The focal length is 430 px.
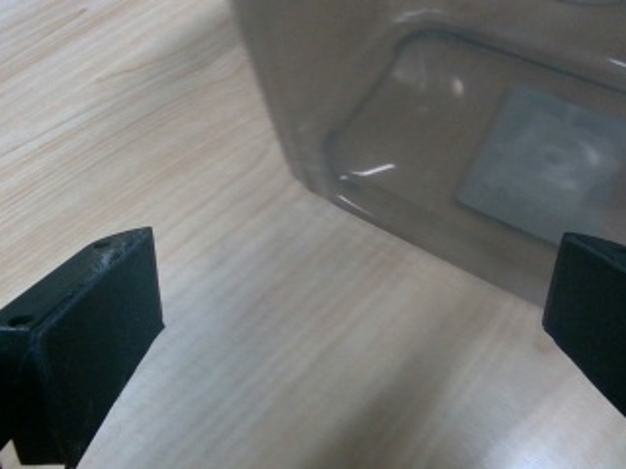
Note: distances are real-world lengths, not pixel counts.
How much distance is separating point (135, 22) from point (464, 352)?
23.4 cm

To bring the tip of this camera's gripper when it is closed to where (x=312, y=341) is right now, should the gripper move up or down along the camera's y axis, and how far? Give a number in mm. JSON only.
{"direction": "down", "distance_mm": 29}

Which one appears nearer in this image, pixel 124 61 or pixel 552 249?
pixel 552 249

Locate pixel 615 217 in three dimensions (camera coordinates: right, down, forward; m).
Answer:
(0.116, -0.006, 0.162)

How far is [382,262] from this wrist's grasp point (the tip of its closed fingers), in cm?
4.8

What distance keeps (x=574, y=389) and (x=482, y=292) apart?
41 millimetres

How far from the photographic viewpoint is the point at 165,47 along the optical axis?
0.221 m

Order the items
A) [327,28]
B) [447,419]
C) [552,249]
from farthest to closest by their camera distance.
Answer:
[327,28]
[552,249]
[447,419]

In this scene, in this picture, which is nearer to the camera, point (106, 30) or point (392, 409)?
point (392, 409)

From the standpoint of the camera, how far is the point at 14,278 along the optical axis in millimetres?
165

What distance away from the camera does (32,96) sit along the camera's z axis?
0.691 ft

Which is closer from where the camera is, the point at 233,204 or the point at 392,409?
the point at 392,409

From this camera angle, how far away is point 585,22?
212mm

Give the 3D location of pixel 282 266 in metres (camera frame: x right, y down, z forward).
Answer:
(-0.011, 0.012, 0.160)

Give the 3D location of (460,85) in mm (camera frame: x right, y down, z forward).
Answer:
(69, -70, 197)

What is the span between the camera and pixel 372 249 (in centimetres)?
16.2

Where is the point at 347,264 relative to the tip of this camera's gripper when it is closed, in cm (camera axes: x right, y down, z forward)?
(0.3, 0.4, 4.6)

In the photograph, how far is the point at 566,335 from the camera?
8.5 cm

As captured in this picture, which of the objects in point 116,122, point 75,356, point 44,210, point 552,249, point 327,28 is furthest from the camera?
point 327,28

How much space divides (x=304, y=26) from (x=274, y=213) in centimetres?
11.4

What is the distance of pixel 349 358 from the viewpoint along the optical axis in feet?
0.471

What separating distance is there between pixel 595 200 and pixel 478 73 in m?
0.079

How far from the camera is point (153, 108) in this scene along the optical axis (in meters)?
0.202

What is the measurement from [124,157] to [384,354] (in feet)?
0.458

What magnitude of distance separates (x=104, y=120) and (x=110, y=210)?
0.170 ft

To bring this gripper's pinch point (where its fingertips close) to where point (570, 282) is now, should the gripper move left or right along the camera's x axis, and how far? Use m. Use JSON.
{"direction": "right", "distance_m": 0.042}

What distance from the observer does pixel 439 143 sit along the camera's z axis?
182 millimetres
